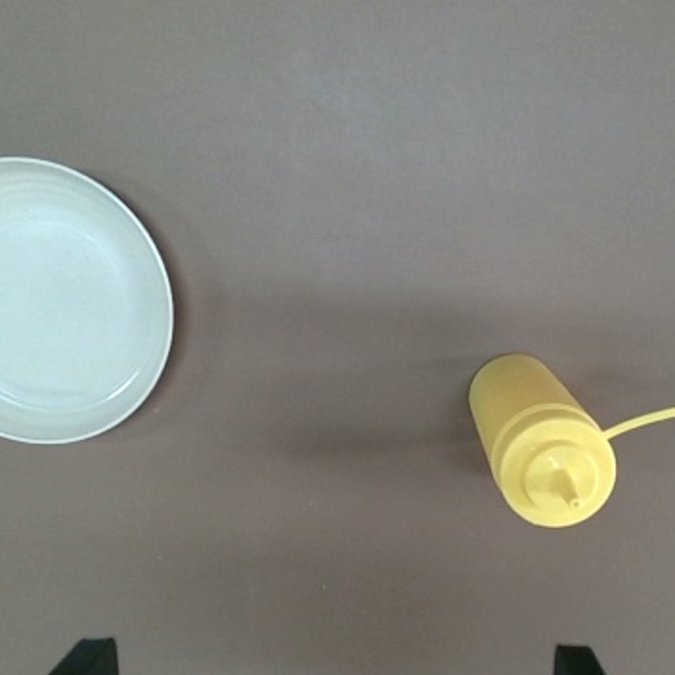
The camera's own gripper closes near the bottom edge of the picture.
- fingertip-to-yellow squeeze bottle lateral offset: right: 9.4 cm
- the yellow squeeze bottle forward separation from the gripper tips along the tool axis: 21.8 cm
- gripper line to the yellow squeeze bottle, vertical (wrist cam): up: 0.4 cm
